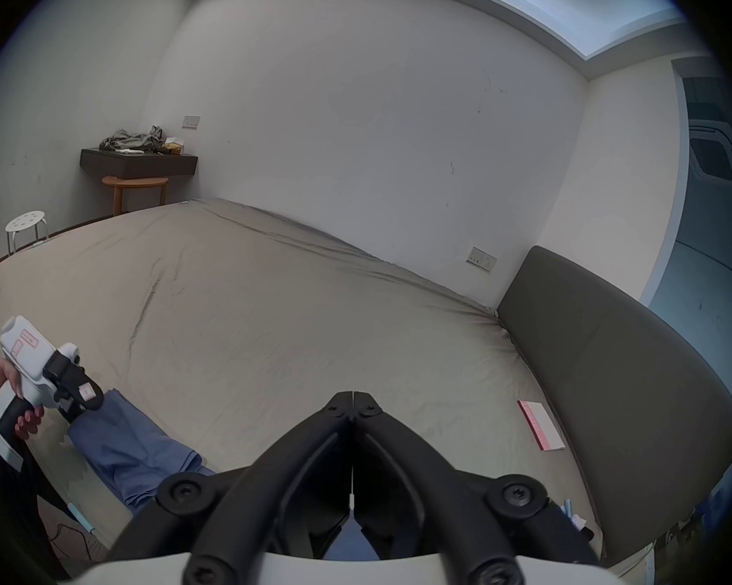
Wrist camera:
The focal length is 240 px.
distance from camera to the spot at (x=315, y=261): 101.5 cm
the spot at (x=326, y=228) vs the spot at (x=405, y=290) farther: The spot at (x=326, y=228)
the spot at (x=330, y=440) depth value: 7.3 cm
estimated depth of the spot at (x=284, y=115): 112.8 cm
